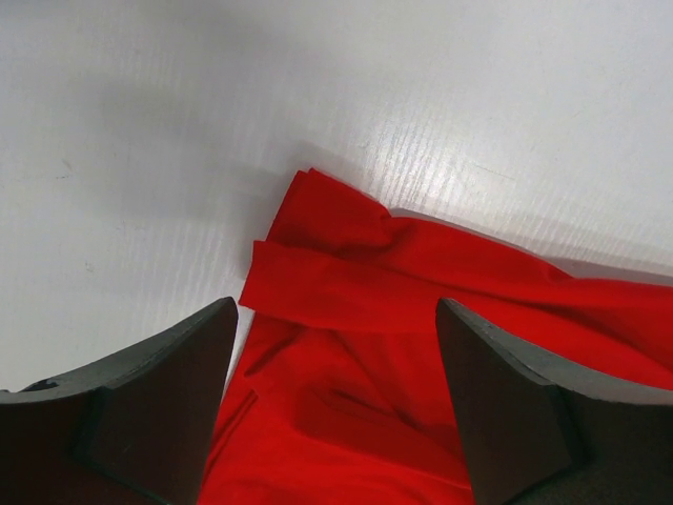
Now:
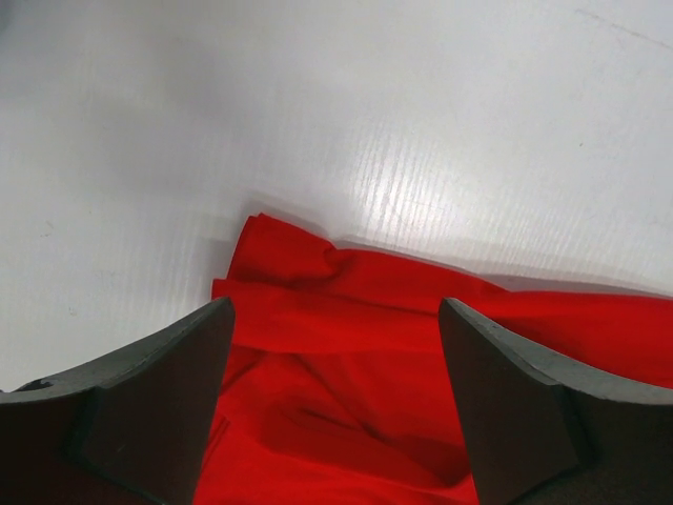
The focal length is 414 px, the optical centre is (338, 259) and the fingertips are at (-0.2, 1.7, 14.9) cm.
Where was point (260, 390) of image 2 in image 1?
[295, 369]
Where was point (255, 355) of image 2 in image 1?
[292, 330]
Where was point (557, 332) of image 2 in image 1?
[620, 326]
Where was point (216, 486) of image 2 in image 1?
[237, 466]
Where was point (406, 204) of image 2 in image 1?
[473, 171]
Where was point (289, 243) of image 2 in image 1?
[341, 205]
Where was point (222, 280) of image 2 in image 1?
[263, 242]
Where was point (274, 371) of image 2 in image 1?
[312, 349]
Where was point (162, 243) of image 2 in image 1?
[195, 196]
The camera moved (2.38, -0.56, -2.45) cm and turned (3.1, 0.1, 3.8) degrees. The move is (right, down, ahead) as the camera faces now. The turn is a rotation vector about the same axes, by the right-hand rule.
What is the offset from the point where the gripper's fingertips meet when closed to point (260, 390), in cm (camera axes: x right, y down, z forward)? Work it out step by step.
In image 1: (295, 369)
Lens distortion: small
With the camera's turn undone = (295, 369) rotated by (-3.1, -0.1, -3.8) degrees = (302, 396)
Shift in x = 302 - 260 = 42 px
Pixels from centre = 302 - 338 = -36 px
Depth = (focal length · move right - pixels from centre · move ahead) / shift = (414 · 2.38 - (-36) · (-2.45)) / 42 = (985.32 - 88.2) / 42 = 897.12 / 42 = 21.4 cm
Right of the camera = (x - centre x) · depth / focal length = (260 - 338) · 21.4 / 414 = -4.0 cm
Down from the camera = (y - centre y) · depth / focal length = (390 - 259) · 21.4 / 414 = 6.8 cm
Offset = (right, down, depth) - fingertips = (-4.0, 6.8, 21.4) - (-0.2, 1.7, 14.9) = (-3.8, 5.1, 6.5) cm
Between the fingers? no
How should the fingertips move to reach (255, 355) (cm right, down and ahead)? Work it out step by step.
In image 1: (292, 330)
Lens distortion: small
With the camera's turn undone = (292, 330) rotated by (-3.1, -0.1, -3.8) degrees = (296, 356)
Shift in x = 296 - 255 = 41 px
Pixels from centre = 296 - 338 = -42 px
Depth = (focal length · move right - pixels from centre · move ahead) / shift = (414 · 2.38 - (-42) · (-2.45)) / 41 = (985.32 - 102.9) / 41 = 882.42 / 41 = 21.5 cm
Right of the camera = (x - centre x) · depth / focal length = (255 - 338) · 21.5 / 414 = -4.3 cm
Down from the camera = (y - centre y) · depth / focal length = (355 - 259) · 21.5 / 414 = 5.0 cm
Offset = (right, down, depth) - fingertips = (-4.3, 5.0, 21.5) - (-0.2, 1.7, 14.9) = (-4.1, 3.3, 6.6) cm
Between the fingers? no
